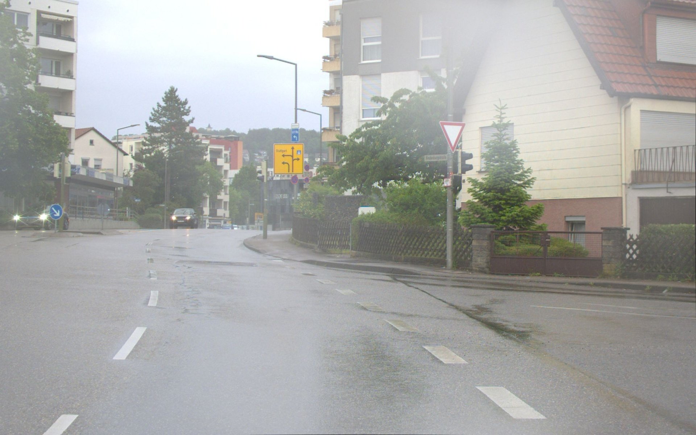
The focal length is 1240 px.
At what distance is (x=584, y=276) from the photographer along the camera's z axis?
90.2 feet

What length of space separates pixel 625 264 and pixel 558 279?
5.66ft

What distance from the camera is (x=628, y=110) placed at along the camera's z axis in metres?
30.6

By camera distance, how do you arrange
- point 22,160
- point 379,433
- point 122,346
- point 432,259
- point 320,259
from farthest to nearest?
1. point 22,160
2. point 320,259
3. point 432,259
4. point 122,346
5. point 379,433

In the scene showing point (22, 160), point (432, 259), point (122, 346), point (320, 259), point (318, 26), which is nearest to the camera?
point (122, 346)

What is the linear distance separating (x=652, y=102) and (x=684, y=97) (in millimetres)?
952

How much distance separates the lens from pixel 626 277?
26.6 metres

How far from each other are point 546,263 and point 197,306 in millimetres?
12381

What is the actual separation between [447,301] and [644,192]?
12208 millimetres

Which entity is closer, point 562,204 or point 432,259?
point 432,259

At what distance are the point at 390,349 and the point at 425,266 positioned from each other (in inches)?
633

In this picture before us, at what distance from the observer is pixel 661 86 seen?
30.9 metres

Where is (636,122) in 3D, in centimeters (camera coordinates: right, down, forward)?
(715, -221, 3056)

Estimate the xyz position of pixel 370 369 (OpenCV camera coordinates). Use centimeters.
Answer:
(23, 143, 1142)

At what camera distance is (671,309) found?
1922 centimetres

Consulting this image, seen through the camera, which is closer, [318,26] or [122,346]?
[122,346]

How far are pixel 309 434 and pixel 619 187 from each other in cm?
2374

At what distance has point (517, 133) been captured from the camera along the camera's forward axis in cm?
3495

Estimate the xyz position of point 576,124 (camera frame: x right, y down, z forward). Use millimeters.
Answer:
(6033, -2316, 32490)

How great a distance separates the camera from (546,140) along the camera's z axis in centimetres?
3361

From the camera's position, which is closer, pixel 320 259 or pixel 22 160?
pixel 320 259

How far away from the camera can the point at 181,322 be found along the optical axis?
1543cm

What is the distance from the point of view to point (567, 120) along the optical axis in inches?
1293
